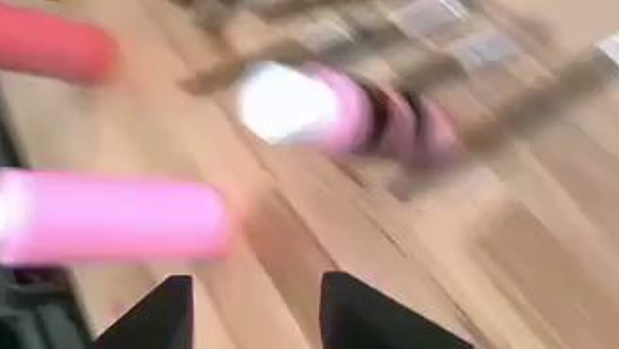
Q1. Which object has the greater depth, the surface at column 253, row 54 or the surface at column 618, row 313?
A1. surface at column 253, row 54

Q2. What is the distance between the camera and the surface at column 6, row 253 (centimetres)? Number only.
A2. 27.8

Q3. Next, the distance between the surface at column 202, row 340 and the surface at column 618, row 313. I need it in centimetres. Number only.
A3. 23.9

